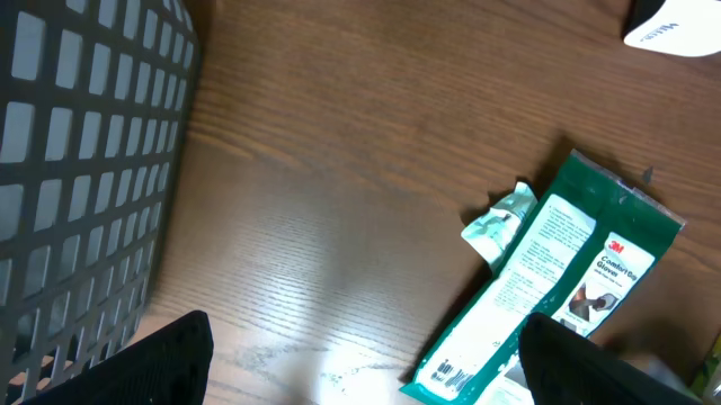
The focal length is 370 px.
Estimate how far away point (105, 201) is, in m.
0.24
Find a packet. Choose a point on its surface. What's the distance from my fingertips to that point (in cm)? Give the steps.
Where the fingertips would meet: at (358, 332), depth ≈ 9.5 cm
Packet: at (489, 234), depth ≈ 35.9 cm
Ahead = object depth - fingertip depth = 35.9 - 9.5 = 26.4 cm
Right of the fingertips ≈ 12.6 cm
Down from the fingertips ≈ -0.3 cm
Distance = √(ahead² + right² + down²) = √(26.4² + 12.6² + (-0.3)²) = 29.3 cm
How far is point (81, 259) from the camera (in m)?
0.23
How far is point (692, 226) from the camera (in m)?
0.39
